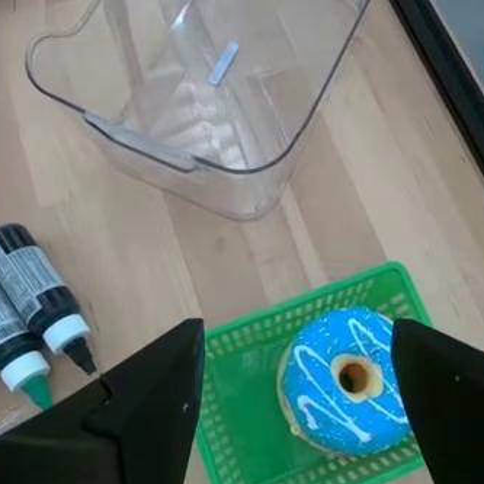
Prompt: What's the approach-axis offset to the blue-iced donut at (x=346, y=381) from the fingertips?
Response: Approx. 13.8 cm

Prompt: up or down in the picture so the gripper points at the green basket at (x=249, y=435)
Response: Down

Prompt: What is the depth gap between the gripper fingertips and the green basket at (x=249, y=435), along the approach direction only?
Response: Approx. 15.4 cm

Prompt: Tell me the up/down offset of the blue-iced donut at (x=346, y=381) relative to the end effector's line of sight in the wrist image.
Response: 11.0 cm down

Prompt: How much do the fingers need to go left or right to get in line with the green basket at (x=249, y=435)?
Response: 1.8 cm to the left

Prompt: Does reaching the blue-iced donut at (x=346, y=381) mean moving the hand left or right?
Response: Right

